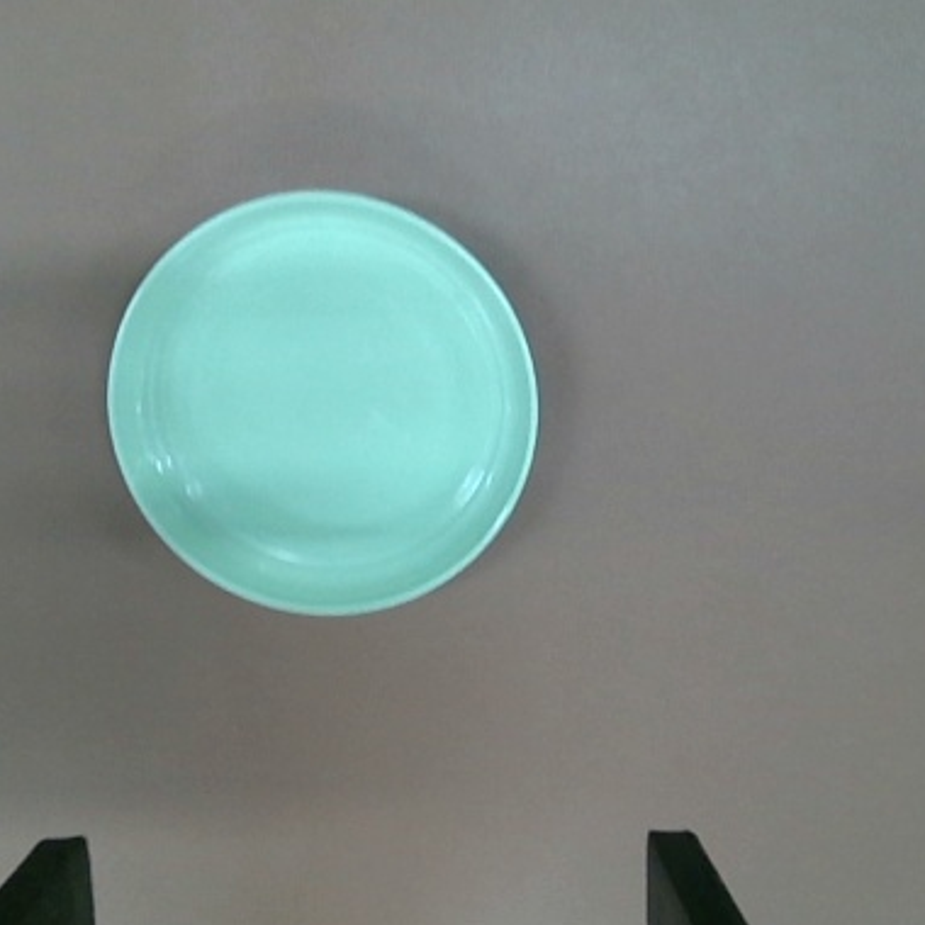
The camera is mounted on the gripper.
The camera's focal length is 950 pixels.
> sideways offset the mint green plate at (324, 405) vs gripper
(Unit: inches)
Left: 1.5 inches.
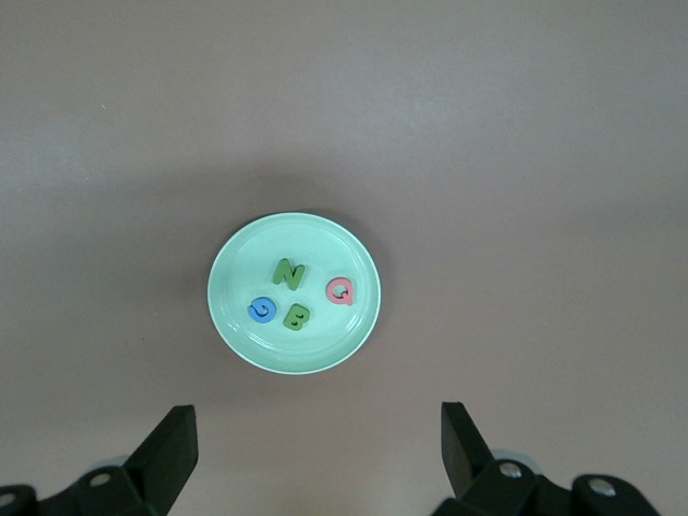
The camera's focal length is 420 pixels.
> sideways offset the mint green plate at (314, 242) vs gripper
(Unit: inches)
Left: 0.9 inches.
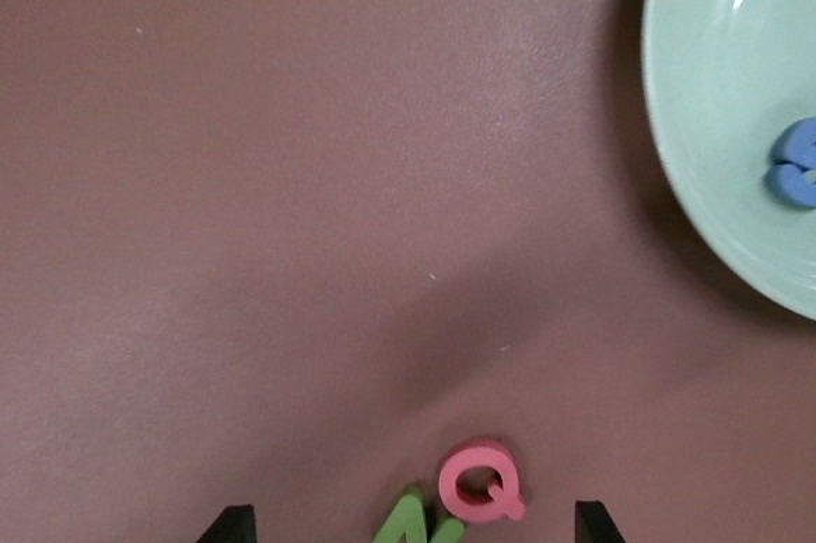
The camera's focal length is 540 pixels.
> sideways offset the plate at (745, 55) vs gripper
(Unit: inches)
Right: 4.6 inches.
